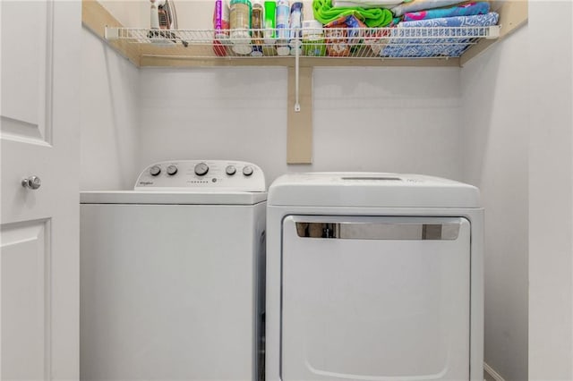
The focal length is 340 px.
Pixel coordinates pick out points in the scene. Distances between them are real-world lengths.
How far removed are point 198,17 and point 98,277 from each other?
1404 mm

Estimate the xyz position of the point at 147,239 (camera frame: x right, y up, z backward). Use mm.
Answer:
(-441, -155, -1068)

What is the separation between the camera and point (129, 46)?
5.39ft

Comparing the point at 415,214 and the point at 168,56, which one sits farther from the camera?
the point at 168,56

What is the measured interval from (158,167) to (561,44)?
59.7 inches

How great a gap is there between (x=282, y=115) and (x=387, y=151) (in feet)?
1.93

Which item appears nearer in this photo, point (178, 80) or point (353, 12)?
point (353, 12)

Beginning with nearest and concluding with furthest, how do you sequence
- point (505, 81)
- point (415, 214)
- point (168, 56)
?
point (415, 214) < point (505, 81) < point (168, 56)

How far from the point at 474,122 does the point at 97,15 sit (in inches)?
68.5

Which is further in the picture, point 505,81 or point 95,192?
point 505,81

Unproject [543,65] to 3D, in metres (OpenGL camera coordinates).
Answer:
(0.54, 0.26, -0.71)

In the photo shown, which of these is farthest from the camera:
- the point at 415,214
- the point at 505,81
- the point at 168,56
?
the point at 168,56

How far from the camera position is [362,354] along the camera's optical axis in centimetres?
104

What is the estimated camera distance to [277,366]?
3.47ft

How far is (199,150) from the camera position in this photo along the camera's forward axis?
181cm

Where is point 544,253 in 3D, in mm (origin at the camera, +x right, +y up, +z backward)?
(545, -133, -711)

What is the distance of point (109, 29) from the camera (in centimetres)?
143

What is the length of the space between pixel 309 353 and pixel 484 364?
3.33 ft

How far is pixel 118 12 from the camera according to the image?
1.57 meters

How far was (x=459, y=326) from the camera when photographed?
1.03 m

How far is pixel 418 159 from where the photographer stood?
1786 millimetres

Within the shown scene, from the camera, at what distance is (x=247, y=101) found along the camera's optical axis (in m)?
1.80

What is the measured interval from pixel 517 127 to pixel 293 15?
1082mm
